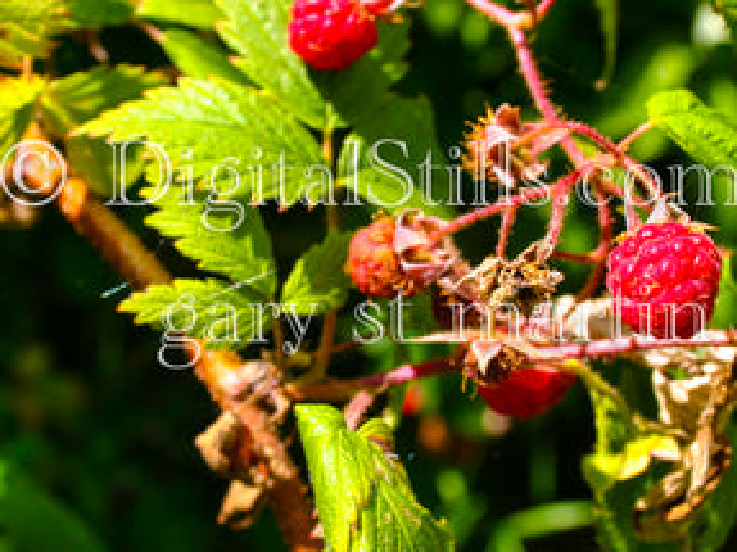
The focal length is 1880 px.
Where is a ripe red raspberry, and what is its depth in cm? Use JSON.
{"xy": [663, 281], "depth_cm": 23.5}
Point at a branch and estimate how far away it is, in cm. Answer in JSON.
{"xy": [214, 373], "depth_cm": 26.9}
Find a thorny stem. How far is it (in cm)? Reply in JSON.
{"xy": [653, 345], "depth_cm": 24.3}
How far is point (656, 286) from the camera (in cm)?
23.6
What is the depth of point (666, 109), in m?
0.248
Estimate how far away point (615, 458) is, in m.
0.264
